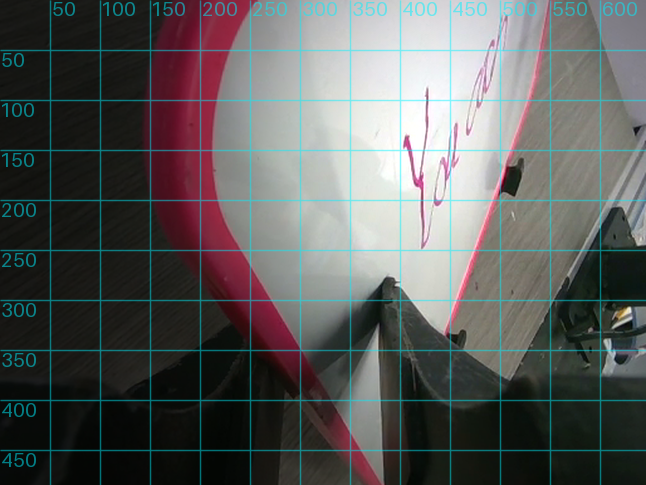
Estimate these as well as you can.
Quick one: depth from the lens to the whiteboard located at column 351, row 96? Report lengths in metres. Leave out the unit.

0.096

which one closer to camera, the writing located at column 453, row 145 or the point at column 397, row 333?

point at column 397, row 333

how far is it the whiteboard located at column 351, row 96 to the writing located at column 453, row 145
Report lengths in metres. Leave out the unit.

0.099

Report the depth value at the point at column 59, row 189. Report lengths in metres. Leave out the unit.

0.203

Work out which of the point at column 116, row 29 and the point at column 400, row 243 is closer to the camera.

point at column 400, row 243

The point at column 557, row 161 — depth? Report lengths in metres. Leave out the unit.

0.495

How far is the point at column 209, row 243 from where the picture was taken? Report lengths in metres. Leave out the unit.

0.067

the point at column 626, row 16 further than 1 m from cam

no

